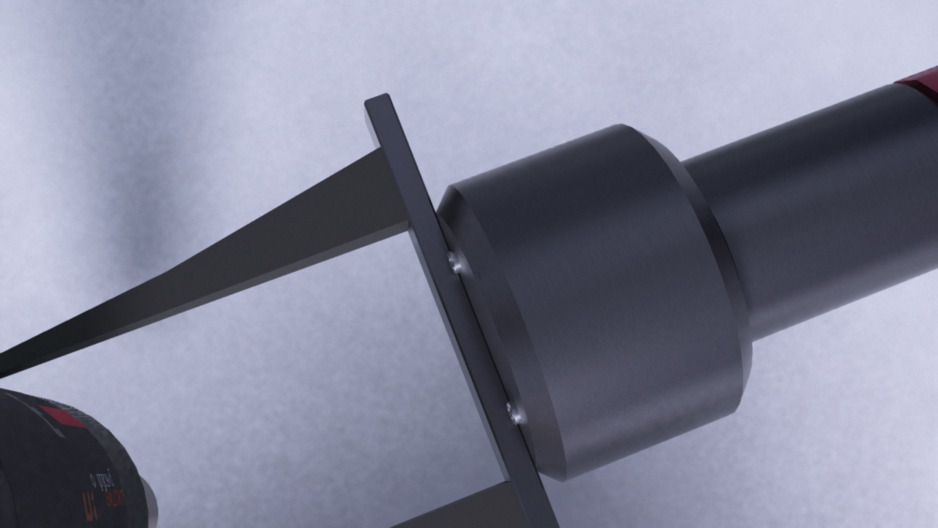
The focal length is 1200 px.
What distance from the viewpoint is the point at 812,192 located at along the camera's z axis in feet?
0.823

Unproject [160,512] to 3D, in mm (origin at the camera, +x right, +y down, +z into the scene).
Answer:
(-110, 89, 428)

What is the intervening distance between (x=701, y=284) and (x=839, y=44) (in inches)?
9.65

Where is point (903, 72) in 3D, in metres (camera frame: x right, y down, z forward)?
(0.161, -0.071, 0.443)

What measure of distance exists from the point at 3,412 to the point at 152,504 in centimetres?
16.5

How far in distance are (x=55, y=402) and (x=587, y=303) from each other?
0.120 m

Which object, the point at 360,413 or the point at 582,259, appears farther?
the point at 360,413

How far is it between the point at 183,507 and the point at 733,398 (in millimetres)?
246

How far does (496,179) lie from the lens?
0.250 metres

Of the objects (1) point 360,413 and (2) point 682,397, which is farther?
(1) point 360,413

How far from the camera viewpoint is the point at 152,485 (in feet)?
1.407

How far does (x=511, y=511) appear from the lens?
0.251 m

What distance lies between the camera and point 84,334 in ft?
0.830

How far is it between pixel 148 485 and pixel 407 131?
0.159m

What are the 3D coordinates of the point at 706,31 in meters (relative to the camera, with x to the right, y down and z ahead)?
(0.088, -0.086, 0.444)

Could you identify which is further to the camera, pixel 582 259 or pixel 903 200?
pixel 903 200

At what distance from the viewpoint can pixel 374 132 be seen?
0.862 feet

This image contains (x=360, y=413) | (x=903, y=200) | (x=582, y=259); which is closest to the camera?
(x=582, y=259)

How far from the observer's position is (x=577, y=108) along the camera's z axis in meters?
0.442

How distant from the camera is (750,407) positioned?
43.1 centimetres

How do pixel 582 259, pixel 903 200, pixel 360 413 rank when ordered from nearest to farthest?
pixel 582 259 → pixel 903 200 → pixel 360 413

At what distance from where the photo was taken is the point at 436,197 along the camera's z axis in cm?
43.8

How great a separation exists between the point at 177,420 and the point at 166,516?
0.034 metres
